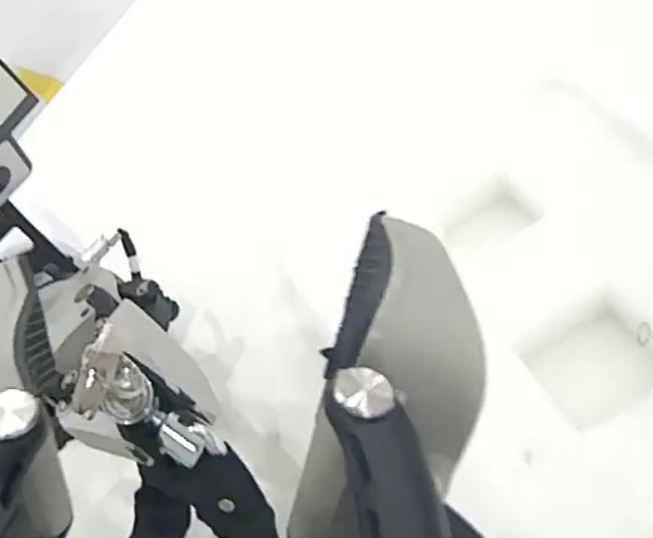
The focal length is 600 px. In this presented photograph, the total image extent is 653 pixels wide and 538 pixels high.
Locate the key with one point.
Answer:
(106, 374)

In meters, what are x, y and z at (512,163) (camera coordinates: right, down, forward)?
(0.098, -0.058, 0.347)

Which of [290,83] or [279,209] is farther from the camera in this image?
[290,83]

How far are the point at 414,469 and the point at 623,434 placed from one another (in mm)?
218

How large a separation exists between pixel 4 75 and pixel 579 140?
1.996 meters

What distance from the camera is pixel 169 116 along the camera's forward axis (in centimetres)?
54.6

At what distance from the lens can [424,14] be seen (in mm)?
478

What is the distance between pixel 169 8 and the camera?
0.653 meters

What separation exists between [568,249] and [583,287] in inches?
0.84

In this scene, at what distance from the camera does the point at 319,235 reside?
0.366 m

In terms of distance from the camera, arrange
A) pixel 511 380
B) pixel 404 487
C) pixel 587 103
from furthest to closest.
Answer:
pixel 587 103 > pixel 511 380 > pixel 404 487

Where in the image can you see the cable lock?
(164,527)

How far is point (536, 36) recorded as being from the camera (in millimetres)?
424

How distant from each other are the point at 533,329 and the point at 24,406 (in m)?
0.257

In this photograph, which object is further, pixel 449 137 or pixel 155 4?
pixel 155 4

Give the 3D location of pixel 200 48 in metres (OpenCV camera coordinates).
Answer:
(-0.128, -0.222, 0.586)

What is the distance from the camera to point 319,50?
0.506 metres

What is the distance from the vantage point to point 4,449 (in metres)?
0.075

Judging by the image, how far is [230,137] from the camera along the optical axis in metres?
0.499
